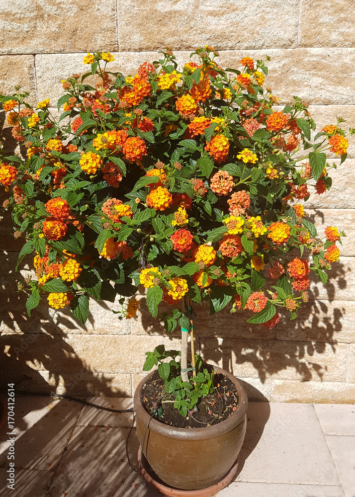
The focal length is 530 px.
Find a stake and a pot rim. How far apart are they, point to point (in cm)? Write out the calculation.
Stake: pixel (184, 347), depth ≈ 148.0 cm
Pot rim: pixel (194, 431), depth ≈ 135.9 cm
Gap across the image ≈ 19.6 cm
Depth gap = 148.0 − 135.9 = 12.1 cm
Distance = √(gap across the image² + depth gap²) = √(19.6² + 12.1²) = 23.0 cm
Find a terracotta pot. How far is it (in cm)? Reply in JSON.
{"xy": [192, 444], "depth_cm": 135.9}
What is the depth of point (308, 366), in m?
1.749
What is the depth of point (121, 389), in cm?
182.2
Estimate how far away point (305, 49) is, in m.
1.518
